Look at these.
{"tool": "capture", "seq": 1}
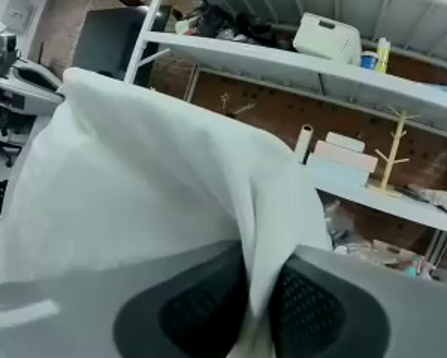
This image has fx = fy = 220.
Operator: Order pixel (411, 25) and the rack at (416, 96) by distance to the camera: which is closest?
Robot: the rack at (416, 96)
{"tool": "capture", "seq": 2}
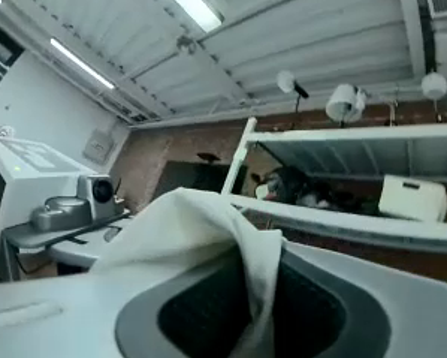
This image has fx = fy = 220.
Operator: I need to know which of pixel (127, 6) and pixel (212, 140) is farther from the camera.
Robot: pixel (212, 140)
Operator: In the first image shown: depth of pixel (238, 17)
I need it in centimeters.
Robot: 84.9 cm
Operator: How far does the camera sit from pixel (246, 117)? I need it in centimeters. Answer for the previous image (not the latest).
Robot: 152.2 cm
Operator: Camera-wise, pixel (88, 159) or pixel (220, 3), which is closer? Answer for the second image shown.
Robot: pixel (220, 3)
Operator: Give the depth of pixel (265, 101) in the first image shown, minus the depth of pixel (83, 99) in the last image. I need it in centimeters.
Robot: -289.7 cm
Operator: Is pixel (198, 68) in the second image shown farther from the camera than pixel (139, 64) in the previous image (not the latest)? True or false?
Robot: true
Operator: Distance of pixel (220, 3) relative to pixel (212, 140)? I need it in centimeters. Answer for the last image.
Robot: 160.4 cm
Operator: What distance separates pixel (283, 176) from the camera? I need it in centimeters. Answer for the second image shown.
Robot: 125.7 cm
